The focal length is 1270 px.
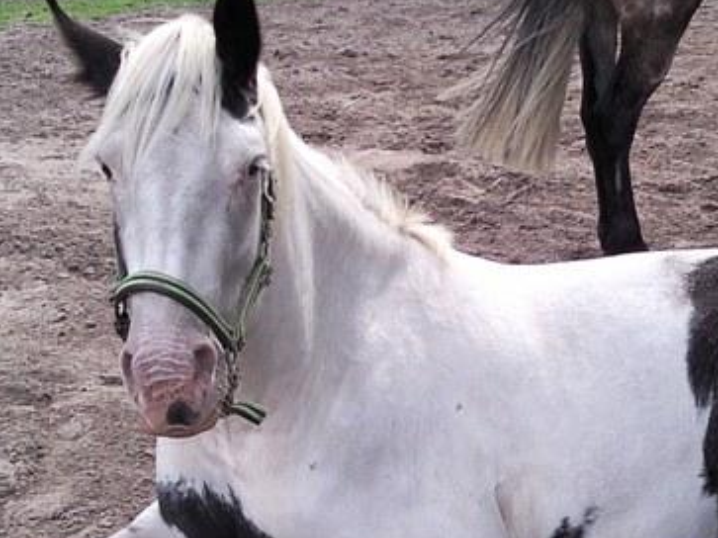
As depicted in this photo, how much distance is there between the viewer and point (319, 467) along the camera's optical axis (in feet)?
8.60

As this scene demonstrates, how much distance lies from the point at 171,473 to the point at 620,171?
2.98m

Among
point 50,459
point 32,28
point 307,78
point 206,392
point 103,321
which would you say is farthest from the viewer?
point 32,28

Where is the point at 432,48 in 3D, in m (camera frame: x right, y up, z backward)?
(0.50, 1.50, -8.76)

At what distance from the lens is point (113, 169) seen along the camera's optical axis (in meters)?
2.34

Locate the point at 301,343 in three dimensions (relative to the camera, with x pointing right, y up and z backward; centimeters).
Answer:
(-12, -16, -266)

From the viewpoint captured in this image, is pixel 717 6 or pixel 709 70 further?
pixel 717 6

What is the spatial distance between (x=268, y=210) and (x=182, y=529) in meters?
0.79

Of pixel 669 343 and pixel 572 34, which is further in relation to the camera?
pixel 572 34

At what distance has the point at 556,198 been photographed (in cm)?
613

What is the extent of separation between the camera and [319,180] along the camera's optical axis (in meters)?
2.78

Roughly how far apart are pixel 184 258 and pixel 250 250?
0.54ft

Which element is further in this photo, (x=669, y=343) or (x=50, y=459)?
(x=50, y=459)

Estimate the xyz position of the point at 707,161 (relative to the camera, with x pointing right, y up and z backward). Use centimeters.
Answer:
(182, 56, -655)

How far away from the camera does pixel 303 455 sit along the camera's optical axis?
263cm

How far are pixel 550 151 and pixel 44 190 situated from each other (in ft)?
7.98

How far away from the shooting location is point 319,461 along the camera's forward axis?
2624mm

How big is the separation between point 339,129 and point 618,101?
2095 mm

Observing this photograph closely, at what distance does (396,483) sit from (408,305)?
1.36ft

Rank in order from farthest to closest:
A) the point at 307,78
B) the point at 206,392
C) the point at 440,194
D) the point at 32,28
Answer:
the point at 32,28 > the point at 307,78 > the point at 440,194 > the point at 206,392

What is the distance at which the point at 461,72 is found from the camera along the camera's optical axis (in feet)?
26.7

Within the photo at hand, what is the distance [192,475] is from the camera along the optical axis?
2.73 meters

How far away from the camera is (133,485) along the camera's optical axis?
3.78 meters
